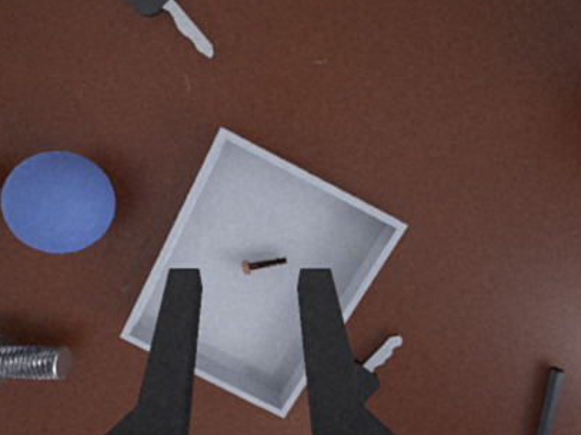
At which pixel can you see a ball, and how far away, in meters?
[57,201], 0.126 meters

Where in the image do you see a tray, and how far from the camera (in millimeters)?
(264, 298), 179 millimeters

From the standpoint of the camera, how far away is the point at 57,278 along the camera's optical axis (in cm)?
17.3

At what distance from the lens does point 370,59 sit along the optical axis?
0.532 feet

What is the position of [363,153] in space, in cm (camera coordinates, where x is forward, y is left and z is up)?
(17.0, -3.1, 2.9)

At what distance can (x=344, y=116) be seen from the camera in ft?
0.546

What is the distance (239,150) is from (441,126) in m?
0.088

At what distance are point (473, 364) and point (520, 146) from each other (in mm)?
106

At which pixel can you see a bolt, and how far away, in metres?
(261, 264), 0.170 metres

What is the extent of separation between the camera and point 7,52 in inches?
5.92

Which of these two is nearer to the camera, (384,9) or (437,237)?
(384,9)

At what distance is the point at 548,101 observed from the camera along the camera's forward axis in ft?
0.561

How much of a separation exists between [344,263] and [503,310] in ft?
0.261

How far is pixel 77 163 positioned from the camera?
0.136 m

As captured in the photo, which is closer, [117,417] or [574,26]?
[574,26]

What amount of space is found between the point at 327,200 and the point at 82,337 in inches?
5.68

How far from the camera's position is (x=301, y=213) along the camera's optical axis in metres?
0.171

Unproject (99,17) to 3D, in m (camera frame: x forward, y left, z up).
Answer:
(0.151, 0.083, 0.087)

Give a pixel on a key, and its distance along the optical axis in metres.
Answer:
[373,361], 0.189 metres

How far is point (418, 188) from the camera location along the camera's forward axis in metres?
0.175
